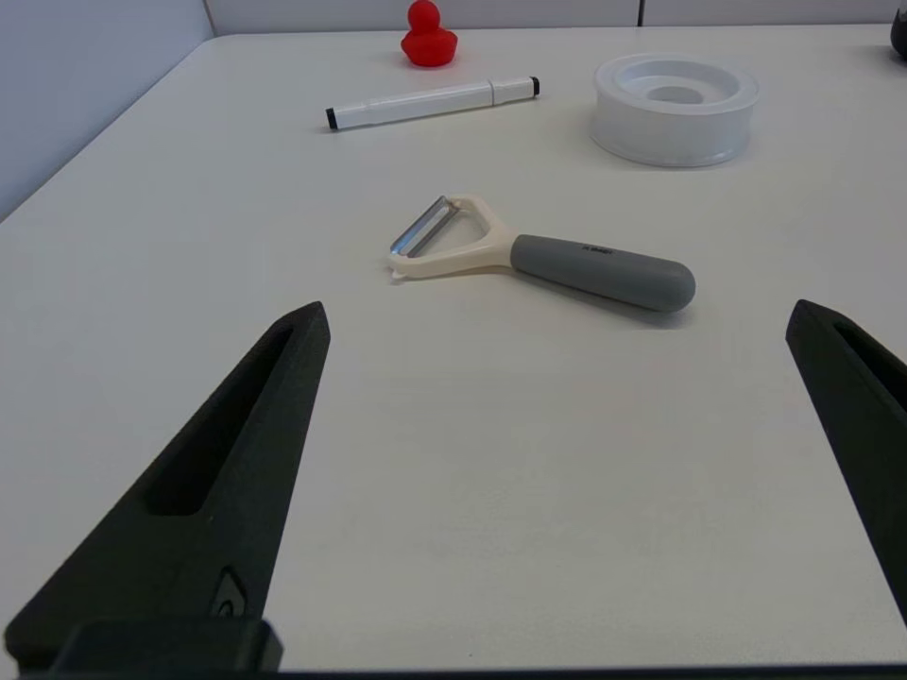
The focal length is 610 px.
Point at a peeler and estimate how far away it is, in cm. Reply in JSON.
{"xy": [647, 281], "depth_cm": 26.4}
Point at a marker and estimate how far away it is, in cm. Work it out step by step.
Location: (386, 110)
Edges: (326, 119), (538, 85)
Size in pixels = sqrt((538 - 326)^2 + (119 - 85)^2) = 215 px
True size ≈ 15.5 cm
Distance from the camera = focal length * true size / size in pixels = 610 * 15.5 / 215 = 44.0 cm
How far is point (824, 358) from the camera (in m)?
0.11
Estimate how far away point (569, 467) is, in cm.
21.3
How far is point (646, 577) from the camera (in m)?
0.18
